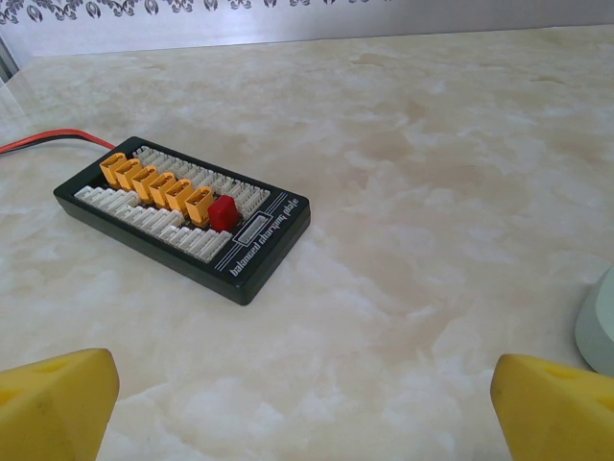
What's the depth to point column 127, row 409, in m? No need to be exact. Estimated at 0.16 m.
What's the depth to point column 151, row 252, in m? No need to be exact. Estimated at 0.20 m.
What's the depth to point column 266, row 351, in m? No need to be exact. Estimated at 0.17 m.
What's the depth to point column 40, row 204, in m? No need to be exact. Estimated at 0.25 m.
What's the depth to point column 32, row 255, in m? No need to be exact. Estimated at 0.22 m.
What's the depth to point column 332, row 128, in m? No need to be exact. Estimated at 0.29 m.
